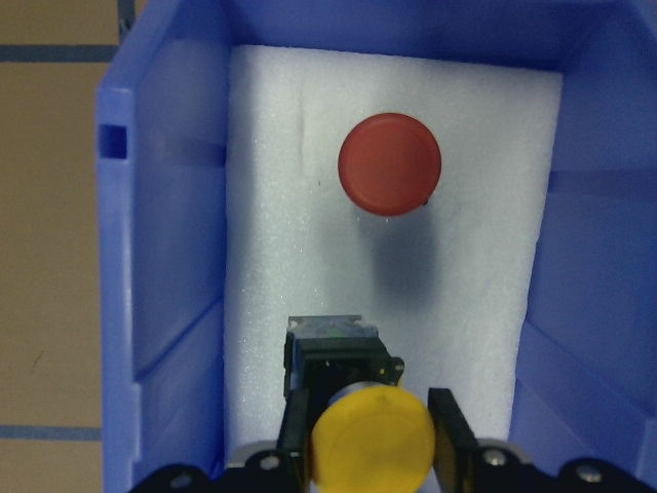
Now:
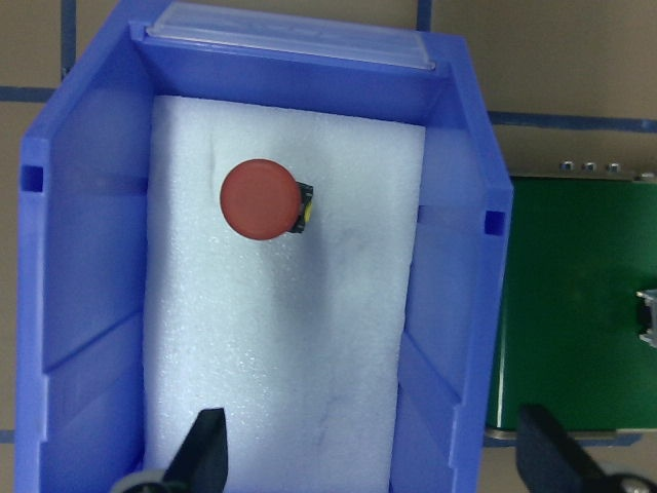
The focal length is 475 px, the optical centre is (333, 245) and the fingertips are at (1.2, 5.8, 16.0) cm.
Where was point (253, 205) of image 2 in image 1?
[382, 172]
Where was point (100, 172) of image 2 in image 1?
[181, 136]
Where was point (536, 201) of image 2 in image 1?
out of view
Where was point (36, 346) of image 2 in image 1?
[125, 350]
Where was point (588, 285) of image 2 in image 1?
out of view
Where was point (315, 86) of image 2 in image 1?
[435, 26]
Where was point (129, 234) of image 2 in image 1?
[209, 212]
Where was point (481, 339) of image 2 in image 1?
out of view
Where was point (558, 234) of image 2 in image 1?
out of view
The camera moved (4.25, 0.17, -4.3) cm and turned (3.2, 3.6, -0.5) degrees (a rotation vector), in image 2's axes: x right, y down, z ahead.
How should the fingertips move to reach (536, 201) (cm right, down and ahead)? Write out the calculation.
Same point in image 1: out of view, so can't triangulate
Depth by eye ≈ 27.0 cm
Right of the camera = (x - centre x) * depth / focal length = (536 - 333) * 27.0 / 475 = 11.5 cm
Down from the camera = (y - centre y) * depth / focal length = (201 - 245) * 27.0 / 475 = -2.5 cm
Offset = (right, down, depth) - fingertips = (11.5, -2.5, 27.0) - (1.2, 5.8, 16.0) = (10.3, -8.3, 11.0) cm
Between the fingers? no
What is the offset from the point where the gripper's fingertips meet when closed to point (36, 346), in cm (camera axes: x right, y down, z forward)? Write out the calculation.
Same point in image 1: (125, 350)
Lens distortion: small
With the camera's turn undone = (125, 350) rotated by (-3.2, -3.6, 0.5) degrees = (84, 380)
Parallax in x = 84 - 36 = 48 px
Pixels from centre = 84 - 333 = -249 px
Depth = (focal length * move right - pixels from centre * move ahead) / parallax = (475 * 4.25 - (-249) * (-4.3)) / 48 = (2018.75 - 1070.7) / 48 = 948.05 / 48 = 19.8 cm
Right of the camera = (x - centre x) * depth / focal length = (36 - 333) * 19.8 / 475 = -12.4 cm
Down from the camera = (y - centre y) * depth / focal length = (346 - 245) * 19.8 / 475 = 4.2 cm
Offset = (right, down, depth) - fingertips = (-12.4, 4.2, 19.8) - (1.2, 5.8, 16.0) = (-13.6, -1.6, 3.8) cm
Between the fingers? no
